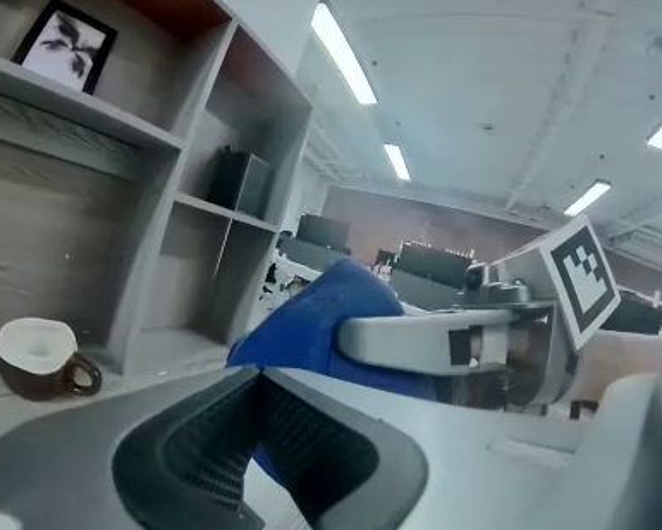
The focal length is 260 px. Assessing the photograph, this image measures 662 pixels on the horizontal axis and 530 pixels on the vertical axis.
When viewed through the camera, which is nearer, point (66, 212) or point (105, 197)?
point (66, 212)

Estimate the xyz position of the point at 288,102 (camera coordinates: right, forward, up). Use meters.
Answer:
(-0.077, 0.488, 0.347)

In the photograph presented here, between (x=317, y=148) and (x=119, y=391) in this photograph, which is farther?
(x=317, y=148)

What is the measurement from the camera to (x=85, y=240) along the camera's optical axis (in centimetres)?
28.1

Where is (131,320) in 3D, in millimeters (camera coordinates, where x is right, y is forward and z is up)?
(-262, 279, -83)

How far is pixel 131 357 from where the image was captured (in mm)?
287

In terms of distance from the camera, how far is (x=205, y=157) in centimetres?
44.3

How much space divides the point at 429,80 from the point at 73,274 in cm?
311.5

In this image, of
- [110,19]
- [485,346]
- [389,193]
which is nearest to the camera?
[485,346]

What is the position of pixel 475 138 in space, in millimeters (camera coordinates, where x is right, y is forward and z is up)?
(1903, 3048, 1529)

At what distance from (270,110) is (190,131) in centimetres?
33.1

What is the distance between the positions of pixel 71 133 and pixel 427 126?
366.1cm

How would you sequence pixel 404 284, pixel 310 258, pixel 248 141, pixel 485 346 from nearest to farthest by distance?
pixel 485 346 < pixel 248 141 < pixel 404 284 < pixel 310 258

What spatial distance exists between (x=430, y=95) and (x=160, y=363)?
3.259m

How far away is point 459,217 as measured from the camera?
4725 millimetres

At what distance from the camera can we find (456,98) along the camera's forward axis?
247.4 cm

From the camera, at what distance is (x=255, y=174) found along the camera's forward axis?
1.522 ft

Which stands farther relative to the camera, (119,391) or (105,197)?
(105,197)

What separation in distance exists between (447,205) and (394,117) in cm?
223.6

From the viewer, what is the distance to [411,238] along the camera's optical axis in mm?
4862

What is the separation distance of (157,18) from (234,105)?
23.4cm

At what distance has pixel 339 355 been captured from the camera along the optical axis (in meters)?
0.158

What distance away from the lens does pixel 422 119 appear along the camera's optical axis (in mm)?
2976
